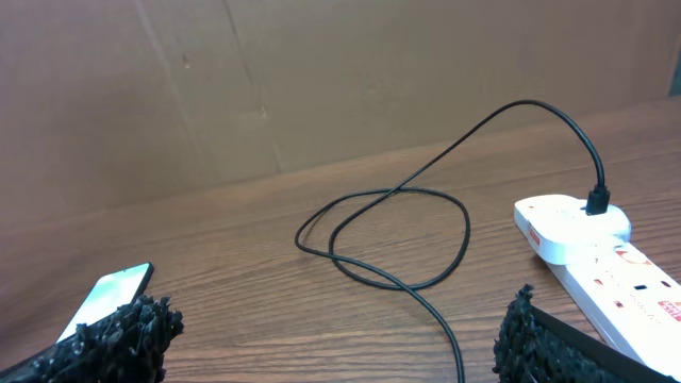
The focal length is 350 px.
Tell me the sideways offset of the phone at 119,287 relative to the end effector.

Maybe 279 millimeters left.

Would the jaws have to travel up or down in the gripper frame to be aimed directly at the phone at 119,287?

The gripper should go down.

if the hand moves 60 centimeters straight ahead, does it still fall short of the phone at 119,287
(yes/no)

No

